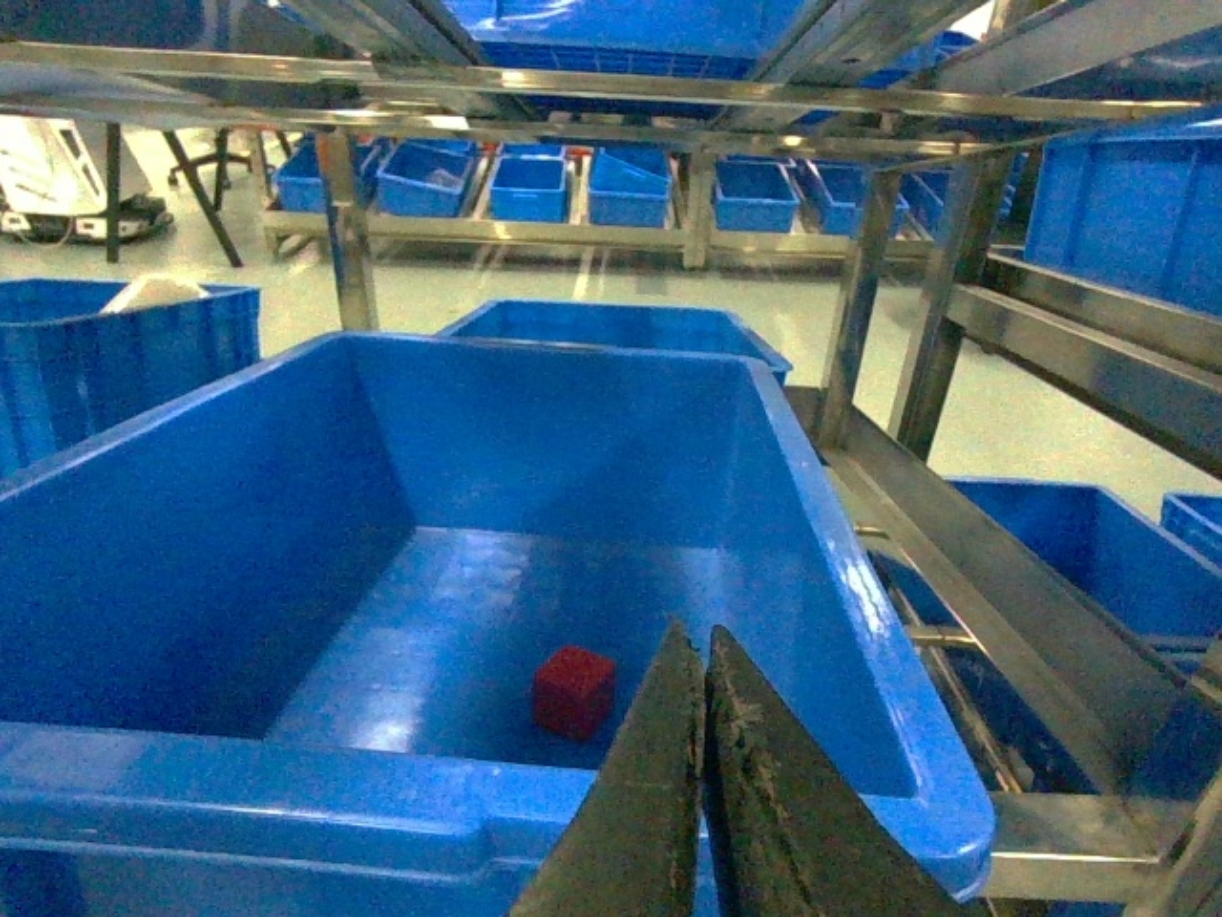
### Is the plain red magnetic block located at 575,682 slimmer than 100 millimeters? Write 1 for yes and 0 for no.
1

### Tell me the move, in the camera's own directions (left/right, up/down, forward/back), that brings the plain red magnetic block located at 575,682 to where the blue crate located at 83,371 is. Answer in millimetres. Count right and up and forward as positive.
-470, +211, +266

